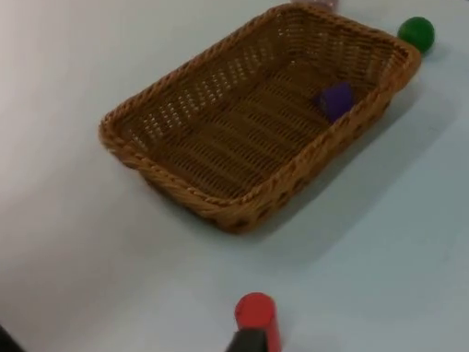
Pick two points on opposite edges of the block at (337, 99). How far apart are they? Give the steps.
True span ≈ 3.7 cm
Opposite edges: (322, 111), (351, 89)
Span in the image = √((351 − 322)² + (111 − 89)²) = 36 px
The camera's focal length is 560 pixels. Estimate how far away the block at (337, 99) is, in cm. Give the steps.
Distance = focal length × true span ÷ span in the image = 560 × 3.7 ÷ 36 = 57.6 cm
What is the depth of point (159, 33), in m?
0.748
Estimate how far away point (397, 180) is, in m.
0.544
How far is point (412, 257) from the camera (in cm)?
48.2
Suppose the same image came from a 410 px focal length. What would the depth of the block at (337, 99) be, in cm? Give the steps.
Distance = focal length × true span ÷ span in the image = 410 × 3.7 ÷ 36 = 42.1 cm
